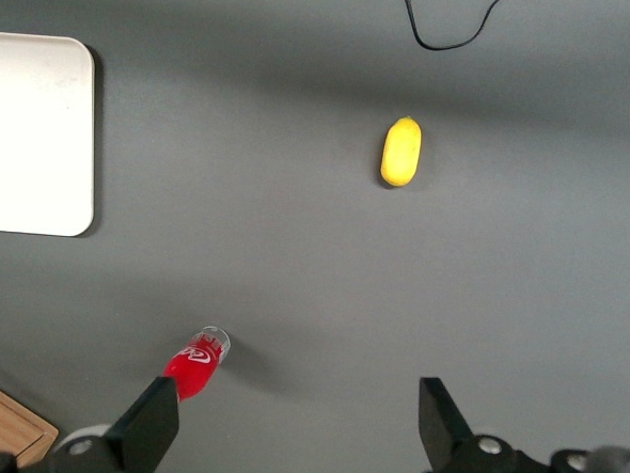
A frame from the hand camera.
- How far off is the spot at (333, 327) from whoever took this picture (cm)? Format: JSON
- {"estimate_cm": 59.6}
- depth from camera for the spot at (476, 77)
Use cm. Format: JSON
- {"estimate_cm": 54.4}
- How far from the spot at (333, 327) is the spot at (476, 77) (cm)? Format: JSON
- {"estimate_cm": 38.1}
